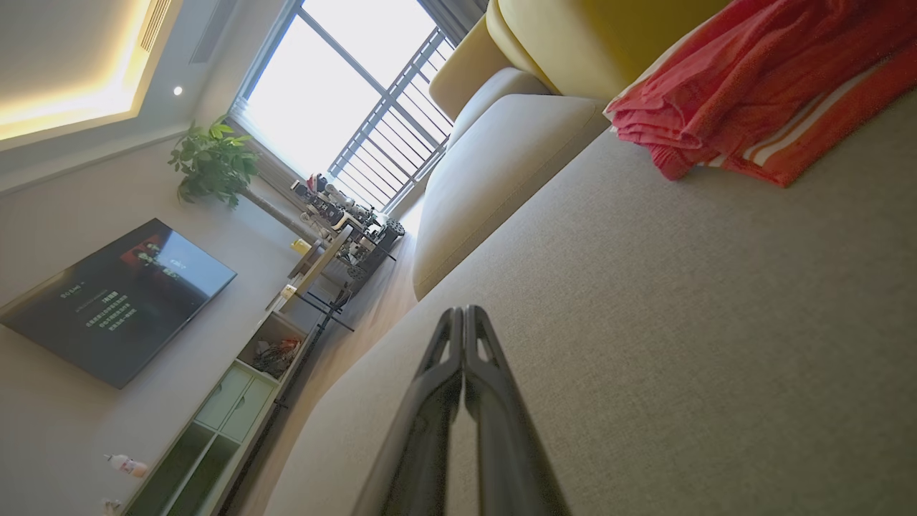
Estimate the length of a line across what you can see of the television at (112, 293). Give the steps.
True span ≈ 77.1 cm
Opposite edges: (80, 261), (163, 345)
Apparent span = √((163 - 80)² + (345 - 261)²) = 118 px
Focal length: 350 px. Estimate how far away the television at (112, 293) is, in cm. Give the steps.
Depth = focal length · true span / apparent span = 350 · 77.1 / 118 = 228.7 cm
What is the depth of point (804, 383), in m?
0.141
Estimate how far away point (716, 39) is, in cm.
22.6
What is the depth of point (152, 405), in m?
2.113
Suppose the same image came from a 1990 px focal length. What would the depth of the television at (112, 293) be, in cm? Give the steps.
Depth = focal length · true span / apparent span = 1990 · 77.1 / 118 = 1300.2 cm
